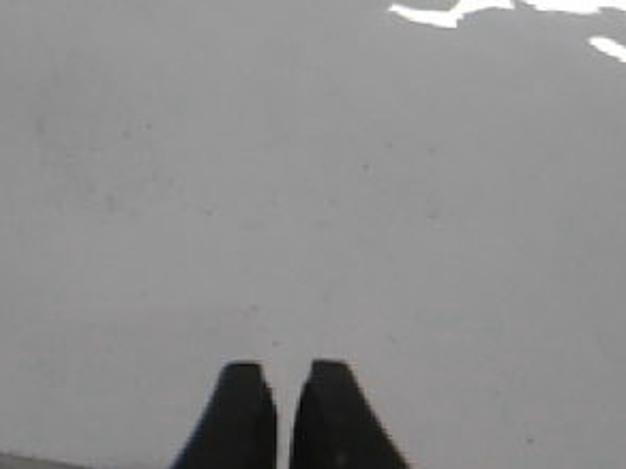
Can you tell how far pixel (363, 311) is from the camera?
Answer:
Depth: 16.3 centimetres.
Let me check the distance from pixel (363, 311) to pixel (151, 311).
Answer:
It's about 3.2 centimetres.
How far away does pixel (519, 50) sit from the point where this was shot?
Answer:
About 16.9 centimetres.
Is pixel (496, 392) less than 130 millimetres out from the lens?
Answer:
nope
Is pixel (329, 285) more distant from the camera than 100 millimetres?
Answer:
yep
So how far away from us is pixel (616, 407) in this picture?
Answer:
The camera is 16.3 centimetres from pixel (616, 407).
